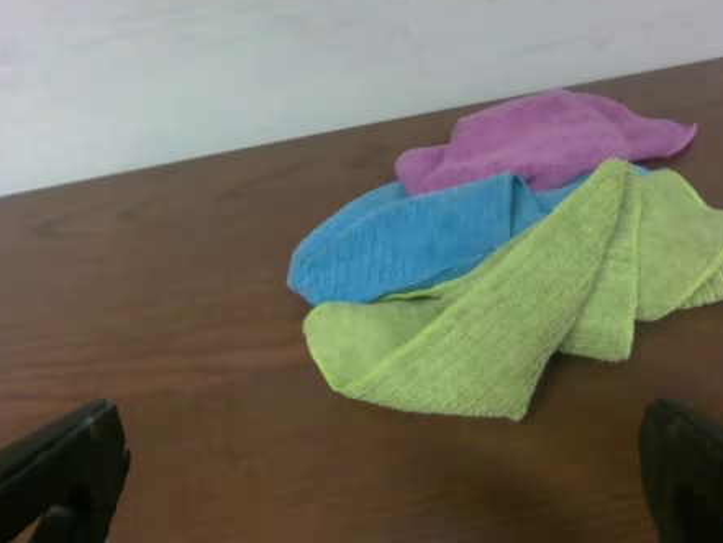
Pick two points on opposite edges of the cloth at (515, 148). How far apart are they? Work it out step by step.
Real size ≈ 22.8 cm
Opposite edges: (398, 177), (641, 117)
Apparent size = √((641 - 398)² + (177 - 117)²) = 250 px
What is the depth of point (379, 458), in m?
0.27
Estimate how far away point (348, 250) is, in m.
0.37
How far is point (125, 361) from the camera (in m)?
0.36
